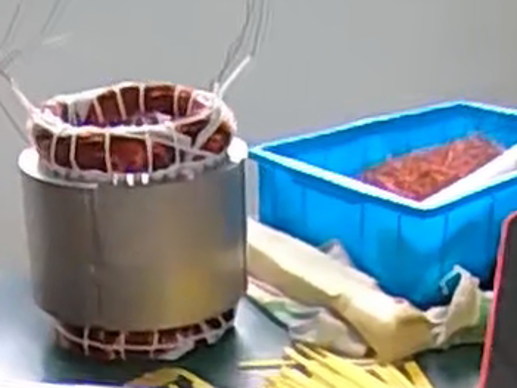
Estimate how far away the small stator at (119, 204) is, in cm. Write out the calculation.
Edges: (131, 82), (131, 358)
True size ≈ 19.7 cm
Size in pixels = 358 − 82 = 276 px
Focal length ≈ 1040 px
Distance from the camera = focal length × true size ÷ size in pixels = 1040 × 19.7 ÷ 276 = 74.2 cm
